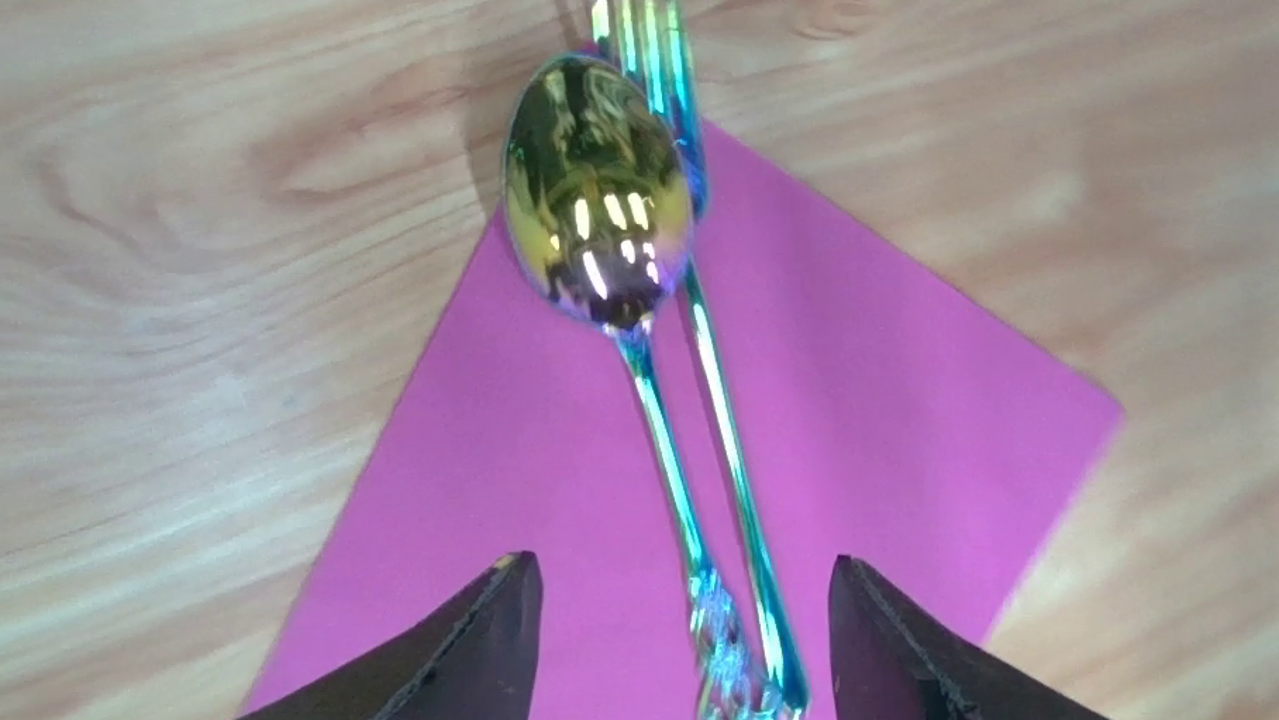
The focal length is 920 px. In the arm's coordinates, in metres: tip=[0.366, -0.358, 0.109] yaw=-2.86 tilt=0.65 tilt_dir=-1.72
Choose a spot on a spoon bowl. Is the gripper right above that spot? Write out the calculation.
Spoon bowl: pixel (600, 193)
Spot straight below the gripper: (573, 430)
Error right in the image ≈ 0.000 m
Error up in the image ≈ 0.059 m
Image right, in the arm's axes = (cos(yaw), sin(yaw)) = (cos(-2.86), sin(-2.86)) = (-0.961, -0.278)
Image up, in the arm's axes = (-sin(yaw), cos(yaw)) = (0.278, -0.961)
Move = error right · image right + error up · image up = 0.000 · (-0.961, -0.278) + 0.059 · (0.278, -0.961) = (0.016, -0.057) m
Goal = tip + move = (0.366, -0.358) + (0.016, -0.057) = (0.382, -0.415) m
Distance to move = √(0.016² + (-0.057)²) = 0.059 m
Lined up (within 0.02 m)? 0.059 ≥ 0.02, so no
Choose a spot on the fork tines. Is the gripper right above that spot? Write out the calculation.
Fork tines: pixel (644, 21)
Spot straight below the gripper: (573, 430)
Error right in the image ≈ 0.019 m
Error up in the image ≈ 0.099 m
Image right, in the arm's axes = (cos(yaw), sin(yaw)) = (cos(-2.86), sin(-2.86)) = (-0.961, -0.278)
Image up, in the arm's axes = (-sin(yaw), cos(yaw)) = (0.278, -0.961)
Move = error right · image right + error up · image up = 0.019 · (-0.961, -0.278) + 0.099 · (0.278, -0.961) = (0.009, -0.100) m
Goal = tip + move = (0.366, -0.358) + (0.009, -0.100) = (0.375, -0.458) m
Distance to move = √(0.009² + (-0.100)²) = 0.100 m
Lined up (within 0.02 m)? 0.100 ≥ 0.02, so no
